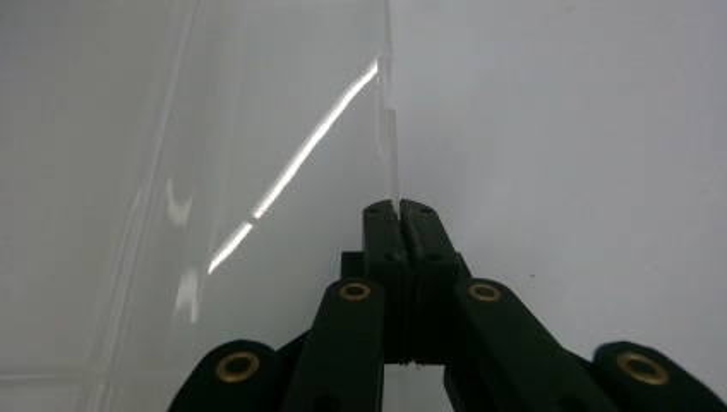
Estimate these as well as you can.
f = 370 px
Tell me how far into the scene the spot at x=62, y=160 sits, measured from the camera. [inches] Roughly 7.0 in from the viewpoint.
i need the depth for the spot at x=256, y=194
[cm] Its depth is about 16.2 cm.
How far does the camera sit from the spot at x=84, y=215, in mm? Somewhere near 168 mm.
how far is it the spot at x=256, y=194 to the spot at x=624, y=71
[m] About 0.166 m, straight-line.
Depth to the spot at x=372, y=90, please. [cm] The spot at x=372, y=90 sits about 17.4 cm away.
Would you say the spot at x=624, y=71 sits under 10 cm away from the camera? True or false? false
